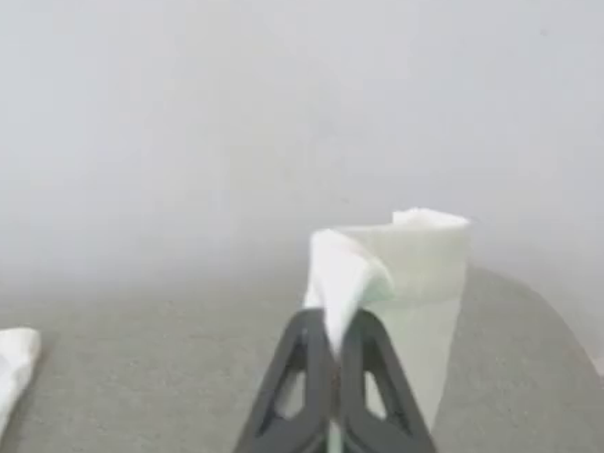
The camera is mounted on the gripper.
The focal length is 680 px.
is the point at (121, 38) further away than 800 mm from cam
No.
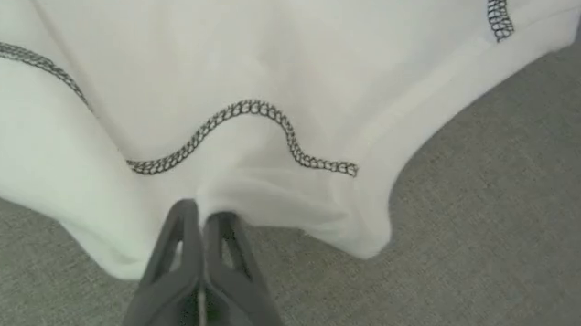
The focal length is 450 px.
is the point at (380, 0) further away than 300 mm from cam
No.
